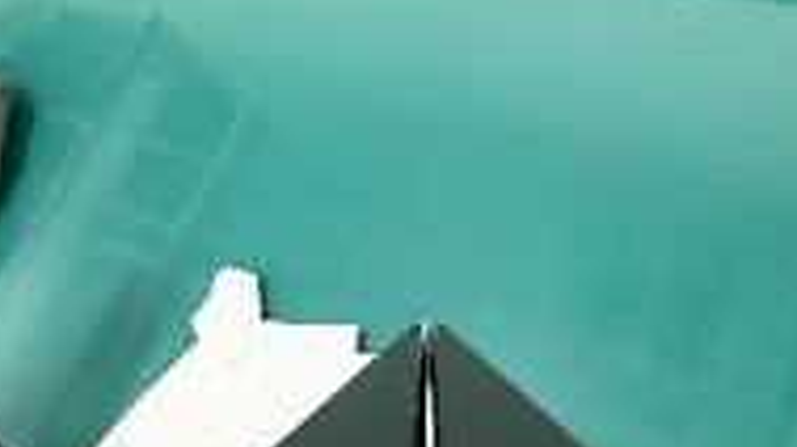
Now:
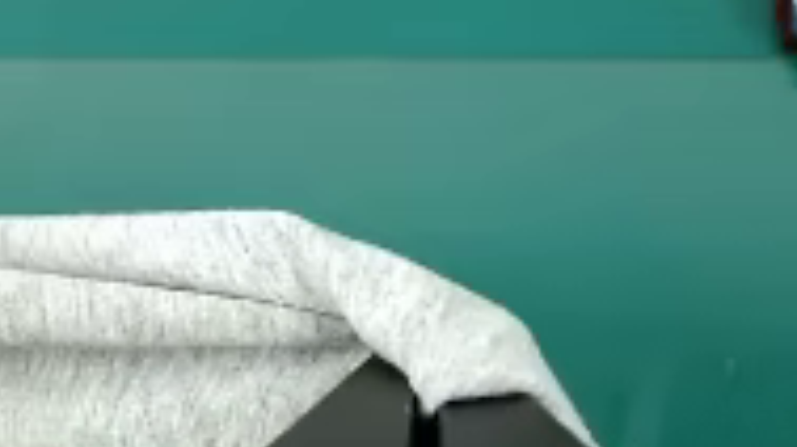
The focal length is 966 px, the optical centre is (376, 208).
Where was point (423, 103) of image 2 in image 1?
[708, 51]
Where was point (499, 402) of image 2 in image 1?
on the gripper
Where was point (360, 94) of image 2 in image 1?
[627, 28]
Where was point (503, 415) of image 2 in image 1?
on the gripper
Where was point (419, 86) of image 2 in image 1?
[705, 27]
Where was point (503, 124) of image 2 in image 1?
out of view
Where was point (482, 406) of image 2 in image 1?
on the gripper
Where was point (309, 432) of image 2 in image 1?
on the gripper
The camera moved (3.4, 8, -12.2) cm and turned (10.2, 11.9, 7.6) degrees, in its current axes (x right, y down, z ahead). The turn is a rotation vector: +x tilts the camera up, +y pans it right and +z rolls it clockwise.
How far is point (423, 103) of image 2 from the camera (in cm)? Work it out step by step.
Same point in image 1: (708, 51)
Lens distortion: small
Corrected for the turn = (708, 51) rotated by (-10.2, -11.9, -7.6) degrees = (482, 201)
Parallax in y = 201 - 103 = 98 px
Pixels from centre = 201 - 208 = -7 px
Depth = (focal length * move down - pixels from centre * move ahead) / parallax = (966 * 8 - (-7) * (-12.2)) / 98 = (7728 - 85.4) / 98 = 7642.6 / 98 = 78.0 cm
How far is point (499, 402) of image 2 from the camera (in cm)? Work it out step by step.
Same point in image 1: it moves with the camera, so can't triangulate
Depth ~ 13.2 cm
